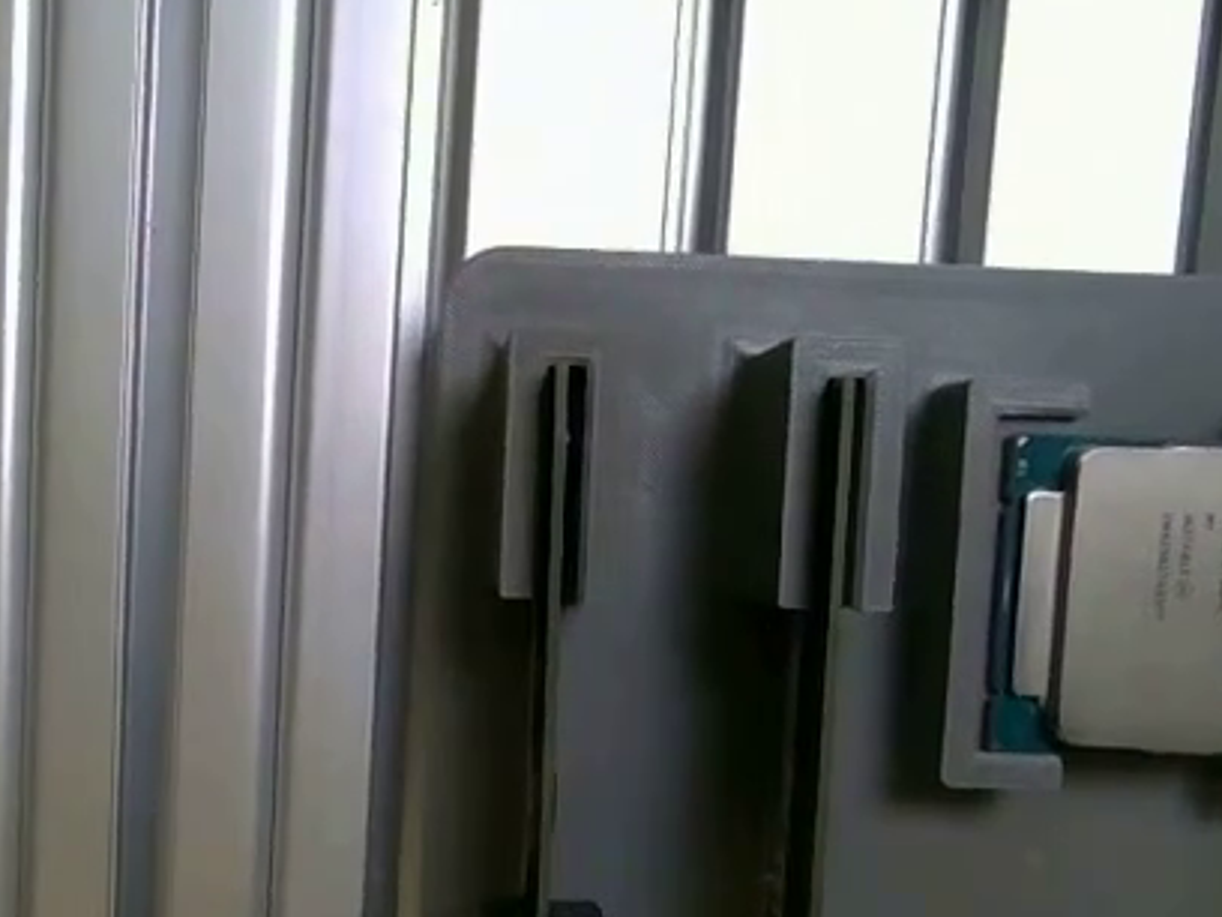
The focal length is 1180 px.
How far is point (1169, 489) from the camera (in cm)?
16.0
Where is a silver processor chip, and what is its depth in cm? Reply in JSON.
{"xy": [1202, 552], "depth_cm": 16.1}
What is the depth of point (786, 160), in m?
0.18
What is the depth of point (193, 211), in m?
0.18
